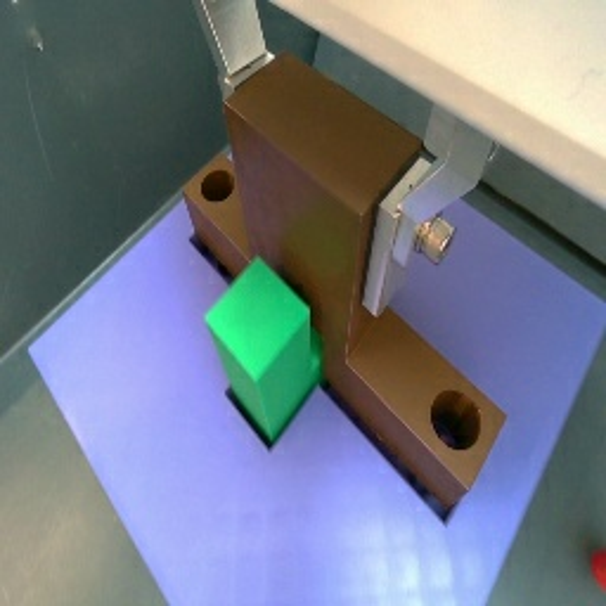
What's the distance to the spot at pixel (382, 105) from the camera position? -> The camera sees the spot at pixel (382, 105) at a depth of 0.342 metres.
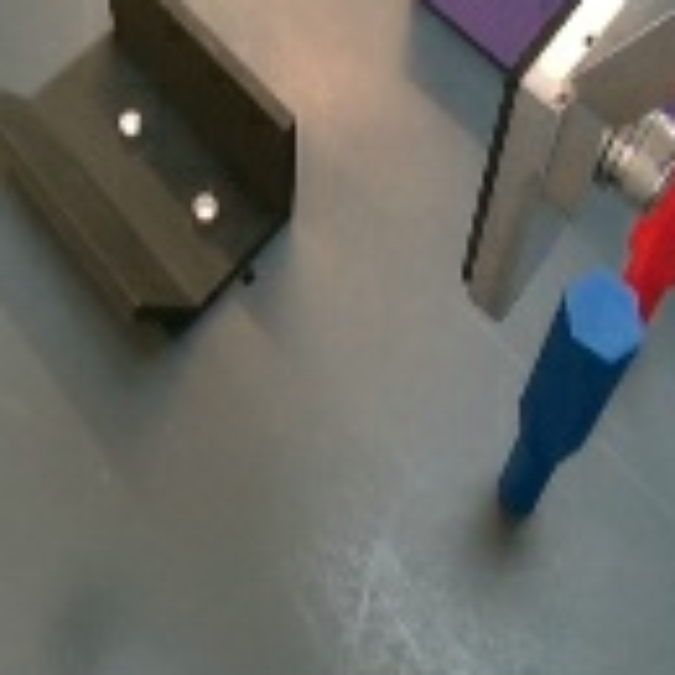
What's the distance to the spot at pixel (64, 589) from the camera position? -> The camera sees the spot at pixel (64, 589) at a depth of 0.291 metres.
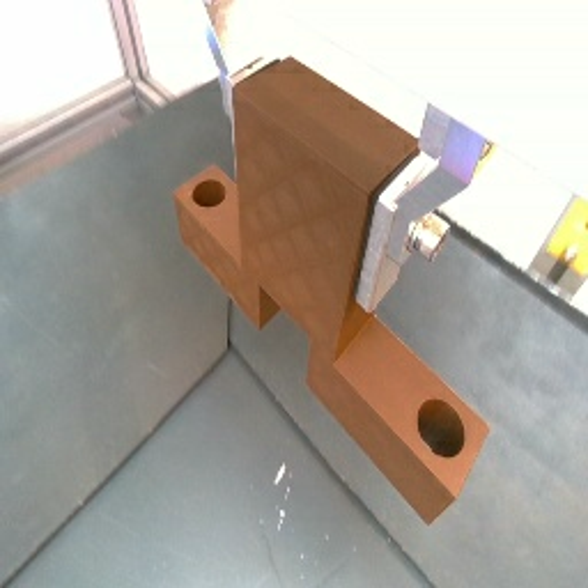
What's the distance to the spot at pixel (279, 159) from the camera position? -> The camera sees the spot at pixel (279, 159) at a depth of 0.133 metres.
